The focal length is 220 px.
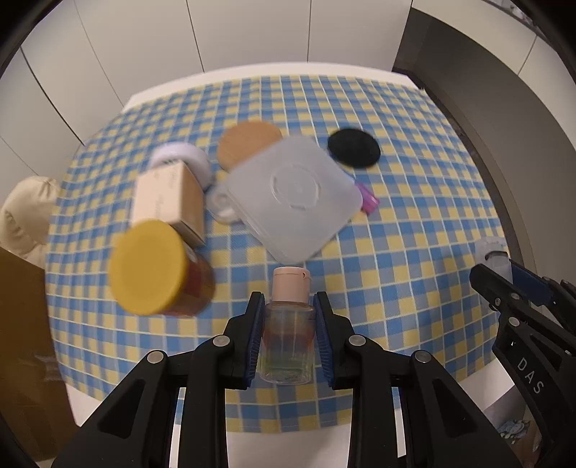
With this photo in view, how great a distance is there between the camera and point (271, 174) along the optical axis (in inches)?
5.85

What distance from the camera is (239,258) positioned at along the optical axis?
0.171 m

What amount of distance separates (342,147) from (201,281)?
6.97 inches

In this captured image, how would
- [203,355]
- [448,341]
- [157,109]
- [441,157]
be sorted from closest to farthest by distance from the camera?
[203,355], [448,341], [441,157], [157,109]

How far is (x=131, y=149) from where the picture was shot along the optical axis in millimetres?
220

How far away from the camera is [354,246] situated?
0.574ft

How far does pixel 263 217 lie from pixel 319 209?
39 mm

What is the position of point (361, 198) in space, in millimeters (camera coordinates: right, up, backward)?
(57, 35, -160)

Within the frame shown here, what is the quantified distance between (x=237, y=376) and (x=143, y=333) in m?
0.139

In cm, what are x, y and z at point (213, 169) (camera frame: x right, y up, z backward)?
(-7.2, 7.4, -20.3)

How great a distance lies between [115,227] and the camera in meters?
0.181

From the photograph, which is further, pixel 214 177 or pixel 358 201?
pixel 214 177

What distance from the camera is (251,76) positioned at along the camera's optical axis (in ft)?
0.886

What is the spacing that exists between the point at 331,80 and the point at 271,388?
38.5 centimetres

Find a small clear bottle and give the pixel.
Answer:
(287,338)

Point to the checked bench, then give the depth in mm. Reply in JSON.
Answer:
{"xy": [396, 252], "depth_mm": 173}

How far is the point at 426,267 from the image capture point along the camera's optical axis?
0.550 feet

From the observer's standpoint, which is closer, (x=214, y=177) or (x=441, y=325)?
(x=441, y=325)

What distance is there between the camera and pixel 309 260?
0.170 metres
